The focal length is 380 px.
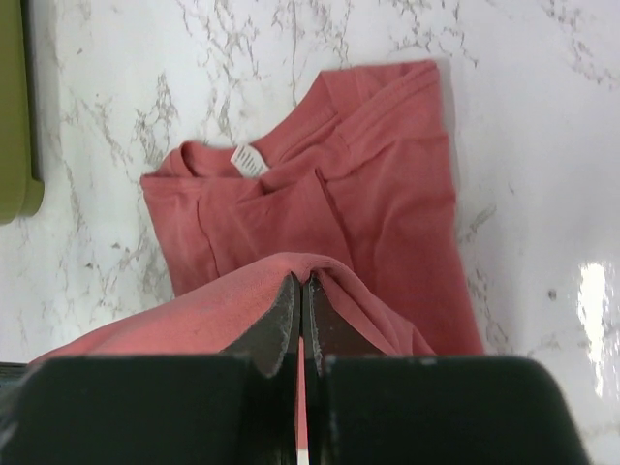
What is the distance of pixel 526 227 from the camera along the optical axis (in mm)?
215

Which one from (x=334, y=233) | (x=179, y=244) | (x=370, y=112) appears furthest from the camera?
(x=179, y=244)

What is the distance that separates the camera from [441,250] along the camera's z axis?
0.769 ft

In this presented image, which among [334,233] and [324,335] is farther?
[334,233]

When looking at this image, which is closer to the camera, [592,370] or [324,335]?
[324,335]

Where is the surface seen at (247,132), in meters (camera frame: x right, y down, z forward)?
(-0.050, -0.084, 0.313)

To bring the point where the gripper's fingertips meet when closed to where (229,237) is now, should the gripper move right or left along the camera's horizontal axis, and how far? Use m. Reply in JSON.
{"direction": "left", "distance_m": 0.064}

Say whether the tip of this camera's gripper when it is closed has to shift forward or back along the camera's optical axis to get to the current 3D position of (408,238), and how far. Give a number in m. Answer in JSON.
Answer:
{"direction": "forward", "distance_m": 0.094}

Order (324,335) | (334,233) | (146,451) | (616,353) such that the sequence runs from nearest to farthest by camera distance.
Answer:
1. (146,451)
2. (324,335)
3. (616,353)
4. (334,233)

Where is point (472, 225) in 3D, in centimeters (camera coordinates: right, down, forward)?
(10.0, -0.5, 23.0)

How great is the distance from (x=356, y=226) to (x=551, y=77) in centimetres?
14.0

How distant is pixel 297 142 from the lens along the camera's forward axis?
11.19 inches

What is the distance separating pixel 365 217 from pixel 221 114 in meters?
0.161

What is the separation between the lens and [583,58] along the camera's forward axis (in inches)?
7.68

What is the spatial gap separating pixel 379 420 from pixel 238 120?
0.314 meters

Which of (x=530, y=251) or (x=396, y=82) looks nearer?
(x=530, y=251)

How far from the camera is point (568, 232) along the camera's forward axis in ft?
0.671

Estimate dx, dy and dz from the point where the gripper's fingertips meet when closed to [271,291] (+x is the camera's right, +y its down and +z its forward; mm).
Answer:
(-13, 3, 7)

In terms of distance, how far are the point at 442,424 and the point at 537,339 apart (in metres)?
0.227

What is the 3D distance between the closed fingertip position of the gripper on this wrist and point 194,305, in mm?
65

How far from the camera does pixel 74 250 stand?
0.472 meters

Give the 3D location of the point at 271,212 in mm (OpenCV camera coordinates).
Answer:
(-29, -16, 297)

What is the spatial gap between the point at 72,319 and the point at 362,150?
0.448 m

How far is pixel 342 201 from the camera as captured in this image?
0.270 meters

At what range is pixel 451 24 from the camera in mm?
226

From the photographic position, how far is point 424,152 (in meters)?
0.236

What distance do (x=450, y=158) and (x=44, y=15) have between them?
0.524 metres
